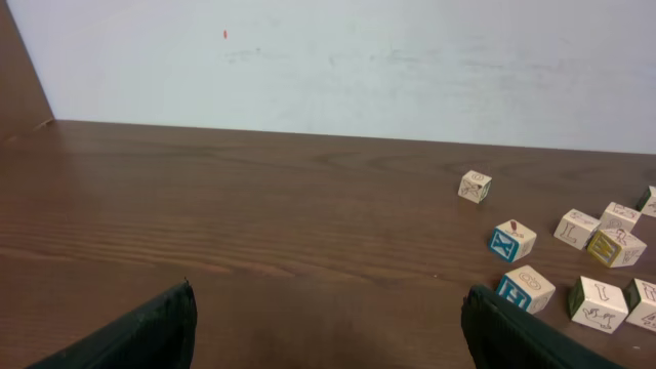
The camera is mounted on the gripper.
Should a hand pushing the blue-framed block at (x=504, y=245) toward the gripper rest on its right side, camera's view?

yes

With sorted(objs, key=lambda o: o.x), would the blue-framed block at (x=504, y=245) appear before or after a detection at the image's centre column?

after

